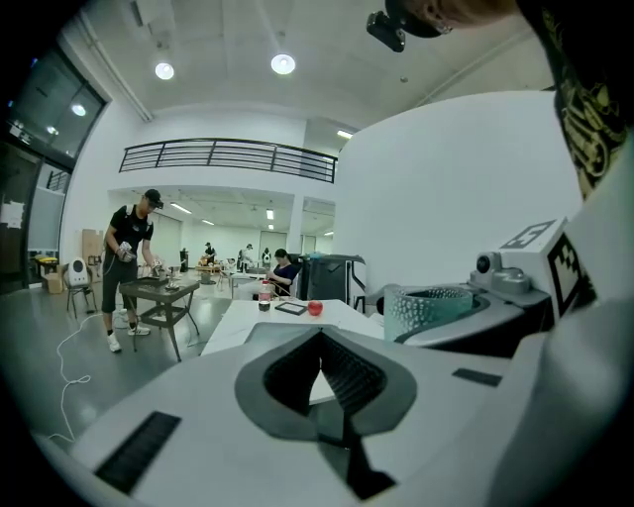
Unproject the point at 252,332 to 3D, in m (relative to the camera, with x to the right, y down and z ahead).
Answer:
(-0.237, 0.283, 0.482)

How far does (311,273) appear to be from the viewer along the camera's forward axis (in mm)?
1829

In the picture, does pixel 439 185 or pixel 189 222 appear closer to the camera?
pixel 439 185

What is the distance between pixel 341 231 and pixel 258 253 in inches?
163.03

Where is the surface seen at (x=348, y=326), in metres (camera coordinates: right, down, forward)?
(0.138, 0.318, 0.617)

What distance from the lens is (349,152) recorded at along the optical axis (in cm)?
282.1

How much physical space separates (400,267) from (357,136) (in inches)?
109.31

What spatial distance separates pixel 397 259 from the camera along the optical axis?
1.509 m

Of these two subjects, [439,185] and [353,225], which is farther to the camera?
[353,225]

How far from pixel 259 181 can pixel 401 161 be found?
267.2 centimetres

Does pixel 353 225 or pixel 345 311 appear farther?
pixel 353 225

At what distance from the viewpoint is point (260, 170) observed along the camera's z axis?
2875mm

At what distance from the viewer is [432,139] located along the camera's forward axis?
1074mm

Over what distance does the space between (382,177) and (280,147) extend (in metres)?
2.662

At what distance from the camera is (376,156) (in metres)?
1.936

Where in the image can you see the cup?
[428, 309]

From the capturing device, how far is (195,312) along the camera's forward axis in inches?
79.25

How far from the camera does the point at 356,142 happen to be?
255.9 cm
